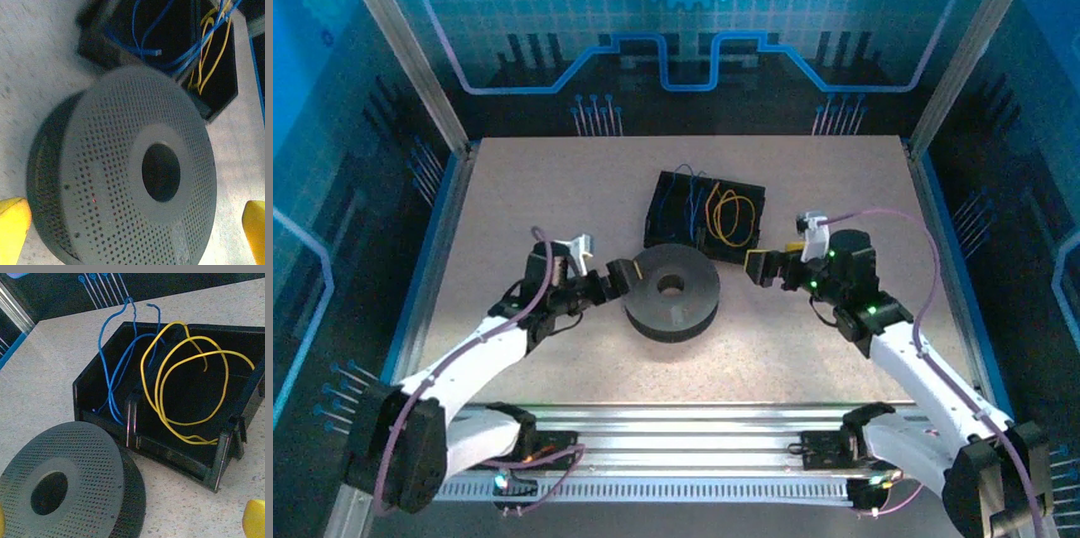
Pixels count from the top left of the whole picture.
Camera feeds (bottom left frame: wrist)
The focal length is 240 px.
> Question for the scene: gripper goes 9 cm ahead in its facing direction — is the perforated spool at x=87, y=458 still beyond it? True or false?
True.
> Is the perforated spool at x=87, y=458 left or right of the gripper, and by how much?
3.9 cm to the left.
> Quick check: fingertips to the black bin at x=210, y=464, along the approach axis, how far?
~13.3 cm.
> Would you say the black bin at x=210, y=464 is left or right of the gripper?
Right.
